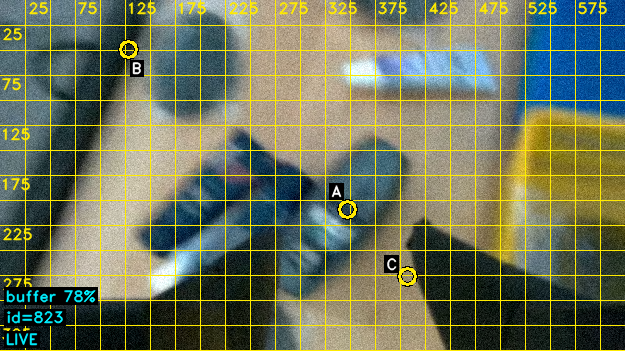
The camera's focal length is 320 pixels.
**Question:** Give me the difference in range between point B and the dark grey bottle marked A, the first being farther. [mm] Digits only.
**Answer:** 93

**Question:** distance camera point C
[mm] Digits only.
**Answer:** 201

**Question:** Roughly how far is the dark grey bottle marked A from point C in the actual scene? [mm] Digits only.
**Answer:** 65

